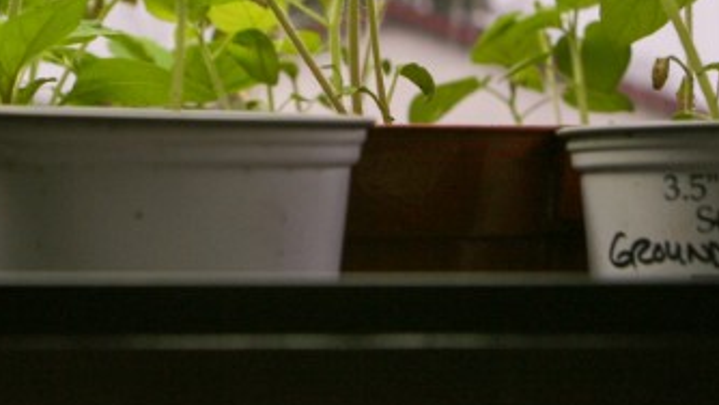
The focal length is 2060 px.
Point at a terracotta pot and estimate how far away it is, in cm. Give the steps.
Position in the image: (463, 201)
Edge pixels: (349, 201), (580, 203)
Size in the image = √((580 − 349)² + (203 − 201)²) = 231 px
Real size ≈ 5.9 cm
Depth = focal length × real size ÷ size in the image = 2060 × 5.9 ÷ 231 = 52.6 cm
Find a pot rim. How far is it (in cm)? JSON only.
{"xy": [151, 115], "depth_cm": 44.8}
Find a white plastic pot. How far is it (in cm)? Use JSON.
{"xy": [156, 188], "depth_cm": 45.1}
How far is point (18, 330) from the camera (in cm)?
40.5
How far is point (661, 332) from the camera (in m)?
0.41
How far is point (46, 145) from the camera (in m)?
0.45
